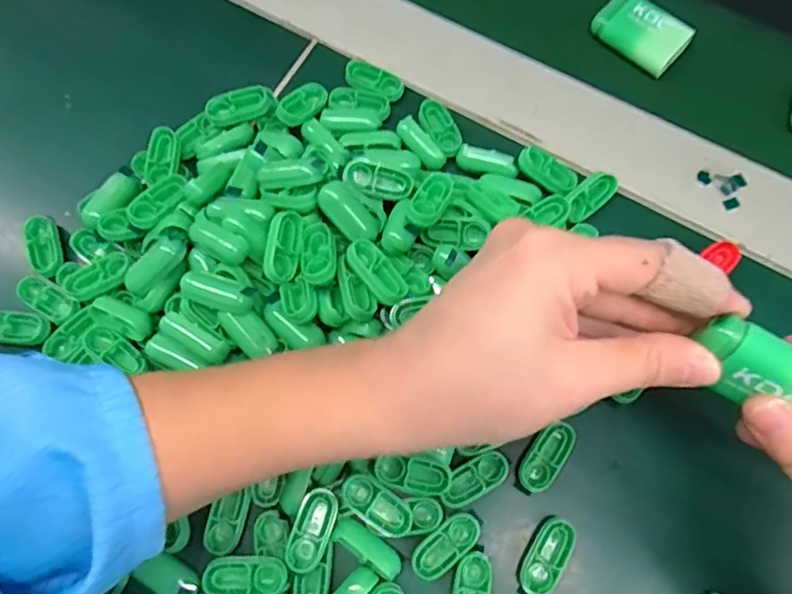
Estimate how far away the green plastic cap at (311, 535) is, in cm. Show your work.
Edges: (326, 488), (296, 573)
Actual size ≈ 3.9 cm
Size in pixels = √((326 - 296)² + (573 - 488)²) = 90 px
Focal length ≈ 590 px
Depth = focal length × actual size / size in pixels = 590 × 3.9 / 90 = 25.6 cm
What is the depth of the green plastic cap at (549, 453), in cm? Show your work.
Edges: (566, 423), (524, 491)
Actual size ≈ 3.7 cm
Size in pixels = √((566 - 524)² + (491 - 423)²) = 80 px
Depth = focal length × actual size / size in pixels = 590 × 3.7 / 80 = 27.3 cm
